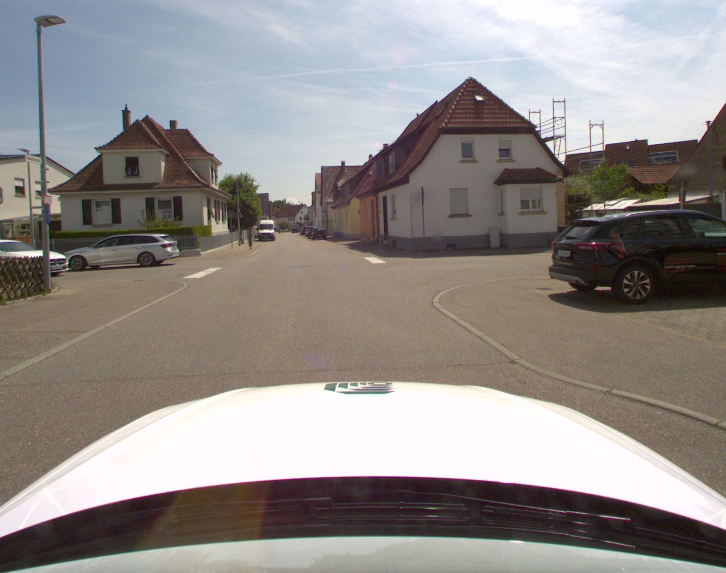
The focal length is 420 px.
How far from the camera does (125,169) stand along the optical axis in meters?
26.5

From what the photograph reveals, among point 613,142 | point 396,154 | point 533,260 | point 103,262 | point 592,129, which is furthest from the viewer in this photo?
point 613,142

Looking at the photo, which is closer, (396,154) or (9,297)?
(9,297)

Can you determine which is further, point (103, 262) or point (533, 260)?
point (103, 262)

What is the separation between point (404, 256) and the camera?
19.1m

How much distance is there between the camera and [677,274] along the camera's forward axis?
25.1ft

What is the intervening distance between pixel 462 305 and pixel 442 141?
1530cm

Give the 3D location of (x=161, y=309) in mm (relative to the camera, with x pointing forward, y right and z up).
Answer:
(7998, -3844, -399)

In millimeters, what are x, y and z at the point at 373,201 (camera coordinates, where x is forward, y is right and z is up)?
(30370, 716, 6284)

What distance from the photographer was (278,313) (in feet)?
24.1

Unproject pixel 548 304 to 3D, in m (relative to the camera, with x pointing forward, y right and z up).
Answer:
(7.89, 3.39, -0.29)

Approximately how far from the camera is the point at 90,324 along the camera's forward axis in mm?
6649

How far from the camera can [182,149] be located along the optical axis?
31015mm

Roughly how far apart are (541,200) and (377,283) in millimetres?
14666

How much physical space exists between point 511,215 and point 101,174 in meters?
25.9

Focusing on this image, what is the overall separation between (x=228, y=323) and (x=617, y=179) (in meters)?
38.1

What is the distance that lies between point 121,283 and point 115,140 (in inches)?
813

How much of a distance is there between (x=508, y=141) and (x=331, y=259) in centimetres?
1168

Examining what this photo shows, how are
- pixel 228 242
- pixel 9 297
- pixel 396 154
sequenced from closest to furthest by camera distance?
pixel 9 297 < pixel 396 154 < pixel 228 242

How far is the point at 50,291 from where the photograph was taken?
371 inches

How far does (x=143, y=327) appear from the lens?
6.42m

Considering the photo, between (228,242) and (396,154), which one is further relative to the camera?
(228,242)

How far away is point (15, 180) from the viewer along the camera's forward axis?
2881cm
